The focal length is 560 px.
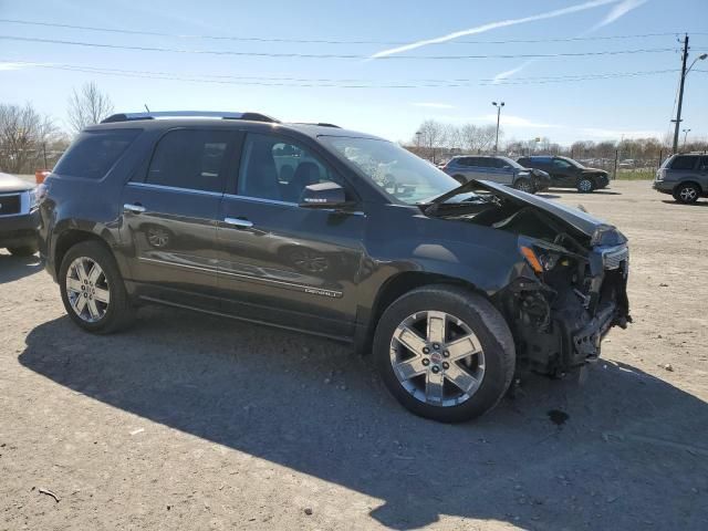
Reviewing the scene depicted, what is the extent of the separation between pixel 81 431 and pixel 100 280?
186cm

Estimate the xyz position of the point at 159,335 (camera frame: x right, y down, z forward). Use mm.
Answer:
(-1730, 626, 5008)

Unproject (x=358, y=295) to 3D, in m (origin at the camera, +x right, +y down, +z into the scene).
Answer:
(0.03, 0.20, 3.71)

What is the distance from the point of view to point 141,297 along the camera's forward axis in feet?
15.4

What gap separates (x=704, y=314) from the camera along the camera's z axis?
5.80 metres

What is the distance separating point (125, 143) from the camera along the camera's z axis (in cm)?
482

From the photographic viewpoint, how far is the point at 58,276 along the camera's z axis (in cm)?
506

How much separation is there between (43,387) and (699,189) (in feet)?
70.4

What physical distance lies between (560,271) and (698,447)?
4.19ft

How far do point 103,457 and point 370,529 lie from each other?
5.01 feet

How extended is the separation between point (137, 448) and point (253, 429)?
2.15ft

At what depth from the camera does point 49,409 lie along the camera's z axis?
3580mm

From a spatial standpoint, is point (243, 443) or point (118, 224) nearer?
point (243, 443)

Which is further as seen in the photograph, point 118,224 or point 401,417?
point 118,224

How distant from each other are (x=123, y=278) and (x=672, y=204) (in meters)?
19.9

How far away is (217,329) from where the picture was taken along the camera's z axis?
17.1 ft

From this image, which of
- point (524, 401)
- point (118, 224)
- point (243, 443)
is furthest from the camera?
point (118, 224)

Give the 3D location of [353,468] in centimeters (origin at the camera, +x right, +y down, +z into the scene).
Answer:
(0, 109, 301)

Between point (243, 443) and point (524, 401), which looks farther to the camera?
point (524, 401)

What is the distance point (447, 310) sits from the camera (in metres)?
3.41

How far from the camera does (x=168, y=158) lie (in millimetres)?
4562

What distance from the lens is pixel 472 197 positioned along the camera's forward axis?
13.3 ft

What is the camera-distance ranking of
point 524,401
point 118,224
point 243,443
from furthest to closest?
point 118,224
point 524,401
point 243,443
